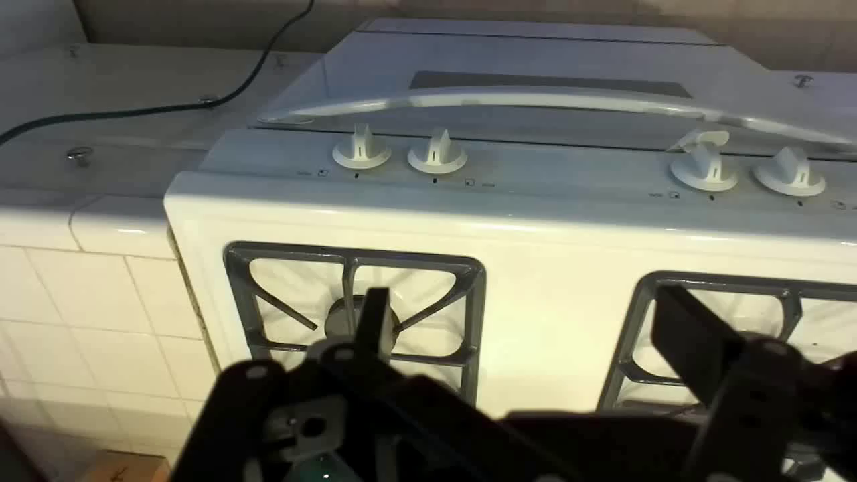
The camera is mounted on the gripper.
**Question:** What's the actual width across the white switch at 361,152 in millimetres?
**Answer:** 41mm

**Question:** Distance, the white switch at 361,152 to the white knob at 442,159 in millimetres?
**Answer:** 77mm

